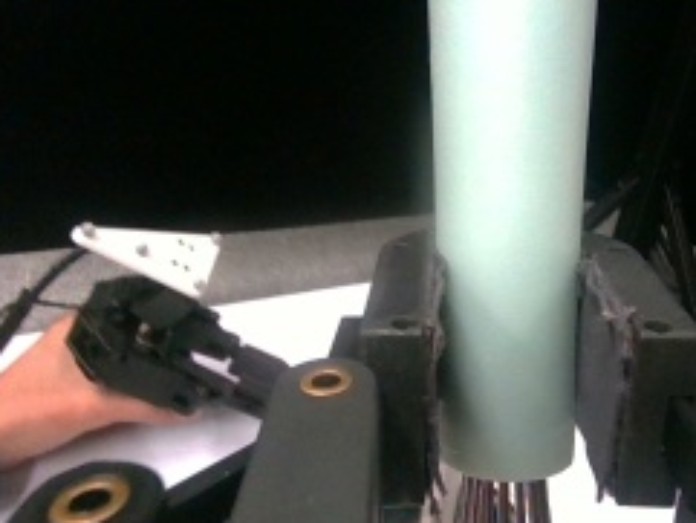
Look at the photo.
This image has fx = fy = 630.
the spot at <53, 76> distance from the spot at <680, 88> (mm)	1247
deeper object, the spot at <518, 4> vs the spot at <70, 18>	spot at <70, 18>
the spot at <680, 88> z-depth (mm)	1292
the spot at <53, 76> behind the spot at <538, 379> (depth) (mm)	1087
3D dist the spot at <122, 21> to the spot at <18, 70> (mm)	193
